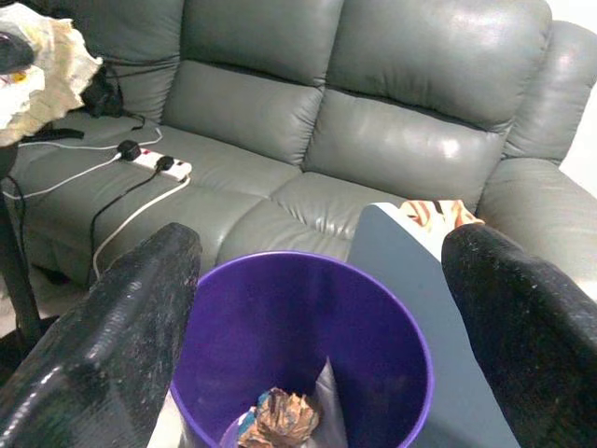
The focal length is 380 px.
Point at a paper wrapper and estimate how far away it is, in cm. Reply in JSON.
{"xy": [283, 422], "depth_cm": 57.0}
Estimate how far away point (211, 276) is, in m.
0.458
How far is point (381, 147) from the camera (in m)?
1.054
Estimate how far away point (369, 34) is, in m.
1.025
